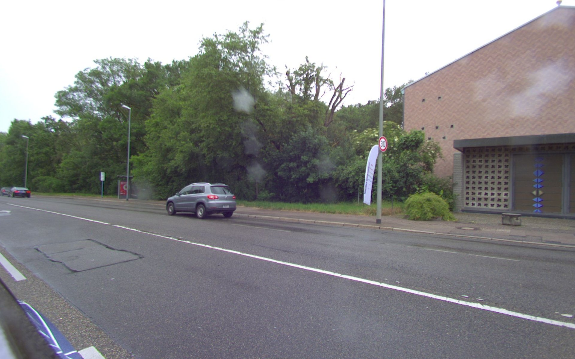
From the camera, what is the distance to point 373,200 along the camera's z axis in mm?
17619

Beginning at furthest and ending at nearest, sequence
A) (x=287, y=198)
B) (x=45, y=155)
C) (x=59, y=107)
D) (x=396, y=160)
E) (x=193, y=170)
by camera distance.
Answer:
(x=45, y=155), (x=59, y=107), (x=193, y=170), (x=287, y=198), (x=396, y=160)

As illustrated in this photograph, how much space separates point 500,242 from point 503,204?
9.68 meters

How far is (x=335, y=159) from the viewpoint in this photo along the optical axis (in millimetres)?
19822

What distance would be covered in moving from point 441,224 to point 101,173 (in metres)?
45.8

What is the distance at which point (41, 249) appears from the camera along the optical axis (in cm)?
701

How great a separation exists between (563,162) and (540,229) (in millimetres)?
7597

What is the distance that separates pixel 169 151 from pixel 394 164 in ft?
73.3

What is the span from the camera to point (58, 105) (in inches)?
1740

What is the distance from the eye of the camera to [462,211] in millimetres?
16408

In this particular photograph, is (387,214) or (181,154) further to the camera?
(181,154)

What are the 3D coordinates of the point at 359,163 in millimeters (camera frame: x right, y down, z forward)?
(4851, -904, 18855)

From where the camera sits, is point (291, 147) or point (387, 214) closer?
point (387, 214)

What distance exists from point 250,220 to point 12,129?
73209 mm

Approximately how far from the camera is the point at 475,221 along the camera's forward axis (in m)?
12.1

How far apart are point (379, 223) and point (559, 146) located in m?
11.0

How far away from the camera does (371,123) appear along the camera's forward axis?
51647 mm

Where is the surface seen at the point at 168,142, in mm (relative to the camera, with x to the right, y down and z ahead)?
(-10518, -3189, 27433)

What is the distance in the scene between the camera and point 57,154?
59759mm

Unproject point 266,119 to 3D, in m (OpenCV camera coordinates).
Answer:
(-1.13, -3.86, 20.20)

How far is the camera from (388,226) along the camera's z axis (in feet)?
37.1

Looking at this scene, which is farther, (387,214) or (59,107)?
(59,107)

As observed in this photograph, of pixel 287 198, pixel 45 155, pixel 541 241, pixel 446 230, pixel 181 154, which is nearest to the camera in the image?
pixel 541 241
